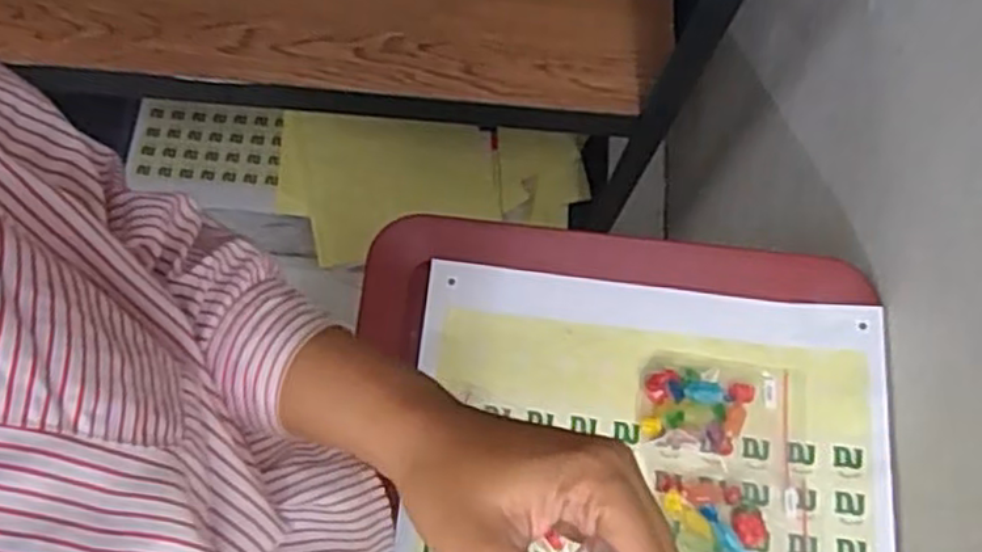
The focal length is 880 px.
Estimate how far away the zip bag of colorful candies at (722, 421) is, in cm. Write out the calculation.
Edges: (635, 412), (790, 412)
Actual size ≈ 10.7 cm
Size in pixels = 790 - 635 = 155 px
Distance = focal length × actual size / size in pixels = 880 × 10.7 / 155 = 60.7 cm
